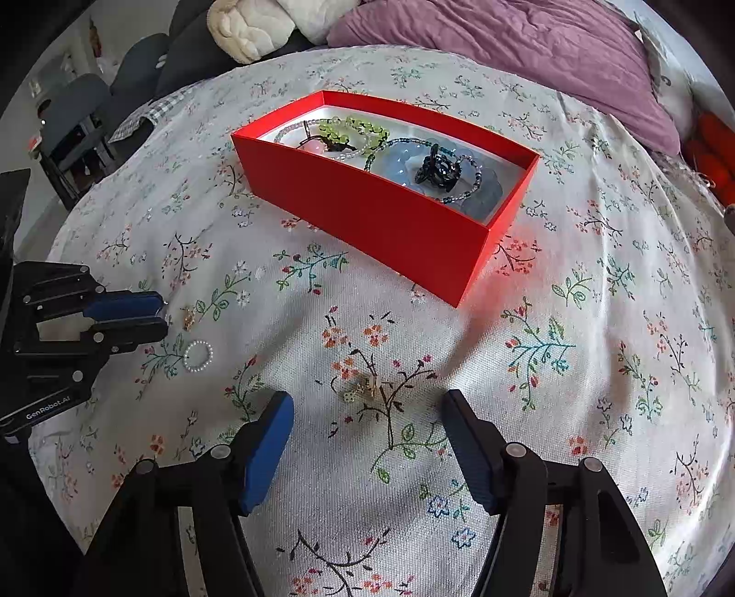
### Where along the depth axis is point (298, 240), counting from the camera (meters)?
0.162 m

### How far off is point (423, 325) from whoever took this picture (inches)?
5.2 in

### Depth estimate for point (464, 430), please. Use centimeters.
8.7 cm

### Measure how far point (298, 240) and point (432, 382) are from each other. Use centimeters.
11.1 cm

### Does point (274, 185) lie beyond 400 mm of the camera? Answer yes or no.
no

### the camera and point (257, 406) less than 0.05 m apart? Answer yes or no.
no

